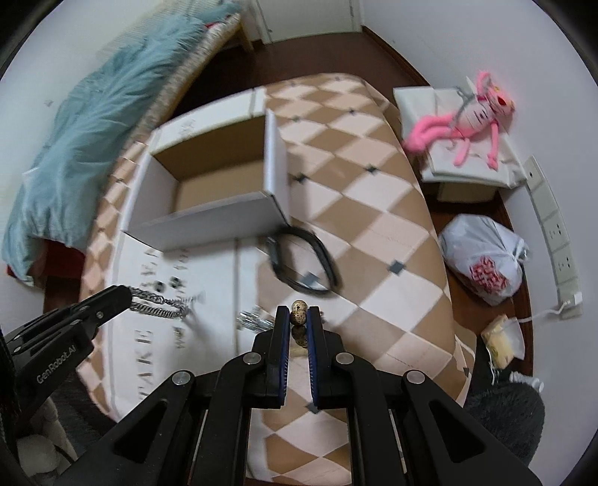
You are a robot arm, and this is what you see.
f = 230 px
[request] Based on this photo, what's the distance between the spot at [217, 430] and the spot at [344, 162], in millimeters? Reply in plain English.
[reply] The Euclidean distance from the spot at [217, 430] to the spot at [344, 162] measures 275 millimeters.
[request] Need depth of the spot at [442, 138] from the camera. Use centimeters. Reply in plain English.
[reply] The camera sees the spot at [442, 138] at a depth of 52.8 centimeters.
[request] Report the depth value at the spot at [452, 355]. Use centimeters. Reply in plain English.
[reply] From where the picture was taken, the spot at [452, 355] is about 15.4 centimeters away.
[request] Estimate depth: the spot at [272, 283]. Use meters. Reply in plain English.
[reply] The distance between the lens and the spot at [272, 283] is 0.224 meters.
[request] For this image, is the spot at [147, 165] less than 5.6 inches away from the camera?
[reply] no
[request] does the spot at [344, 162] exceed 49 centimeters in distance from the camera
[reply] no
